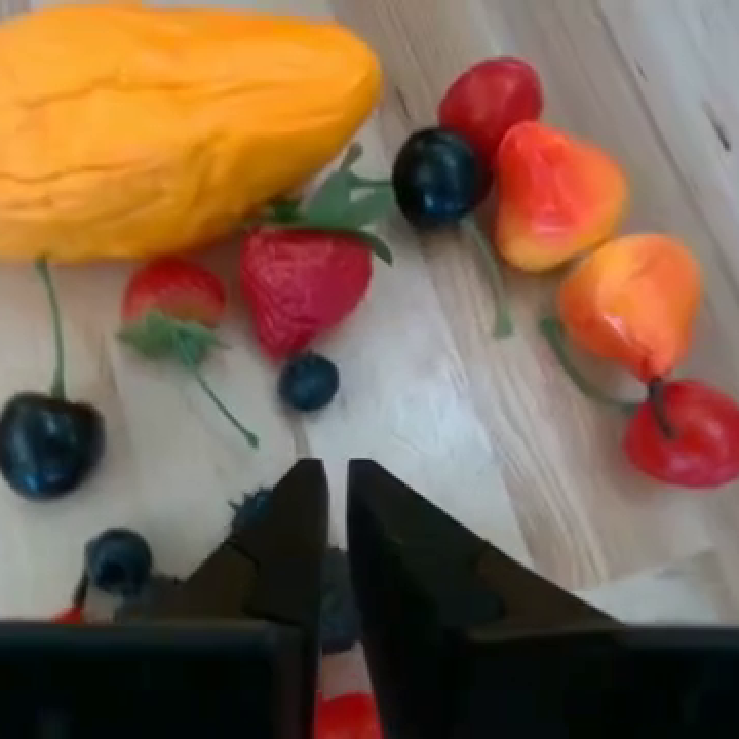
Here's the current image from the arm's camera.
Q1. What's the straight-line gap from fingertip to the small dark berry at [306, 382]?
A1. about 5.5 cm

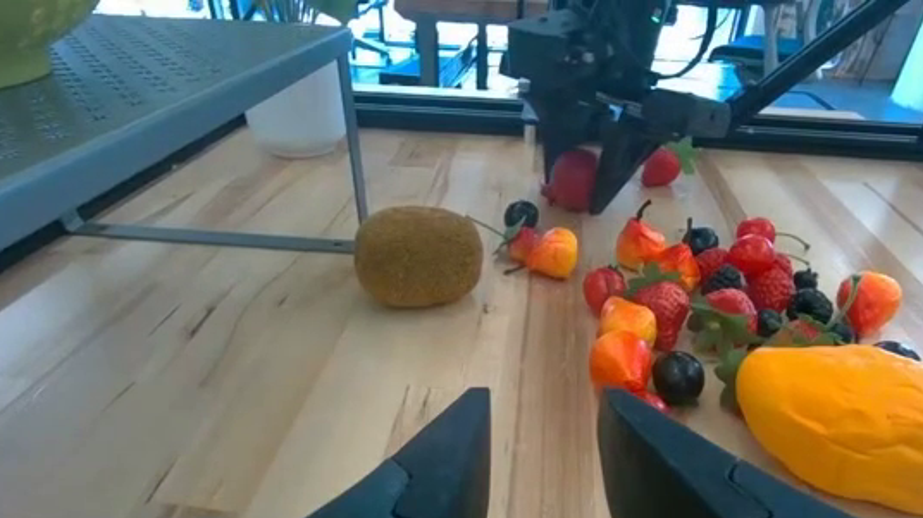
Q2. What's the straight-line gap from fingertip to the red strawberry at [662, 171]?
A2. about 40.8 cm

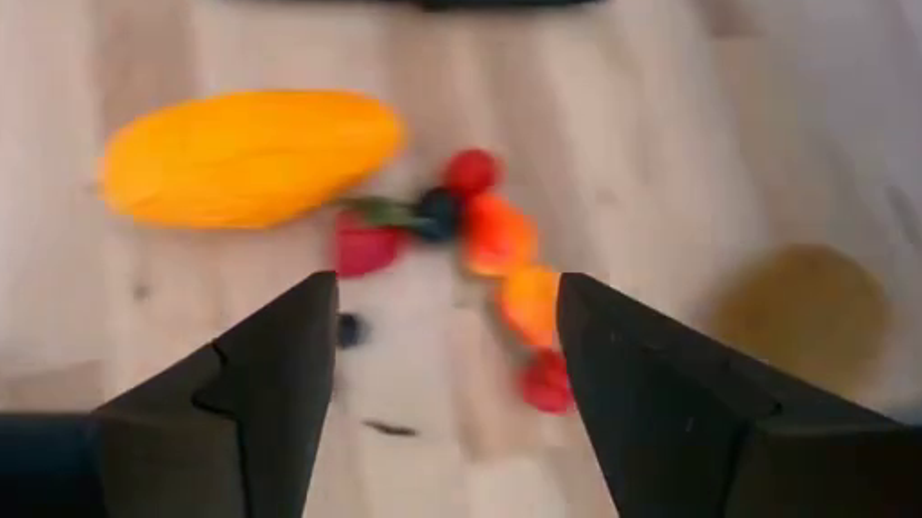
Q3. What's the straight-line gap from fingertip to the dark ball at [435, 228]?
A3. about 14.4 cm

